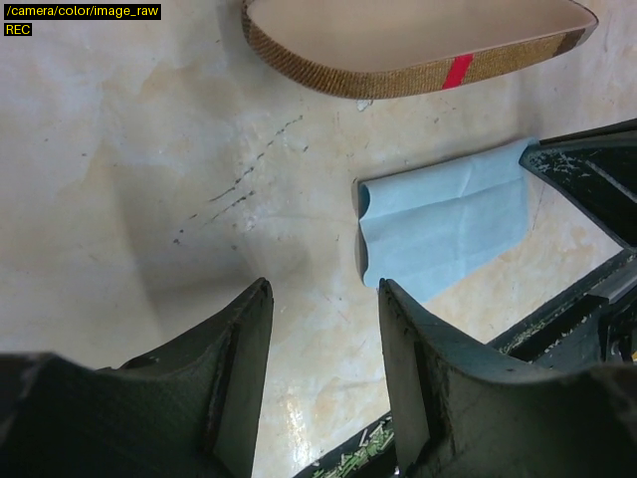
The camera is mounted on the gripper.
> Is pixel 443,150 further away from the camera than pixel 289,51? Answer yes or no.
yes
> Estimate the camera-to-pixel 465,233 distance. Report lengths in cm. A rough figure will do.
22 cm
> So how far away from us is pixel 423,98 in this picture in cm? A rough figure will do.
19 cm
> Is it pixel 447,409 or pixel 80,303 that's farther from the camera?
pixel 80,303
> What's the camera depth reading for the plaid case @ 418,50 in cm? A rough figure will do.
12 cm
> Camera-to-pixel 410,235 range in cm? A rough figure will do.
20 cm
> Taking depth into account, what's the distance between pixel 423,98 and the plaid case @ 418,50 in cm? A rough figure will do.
7 cm
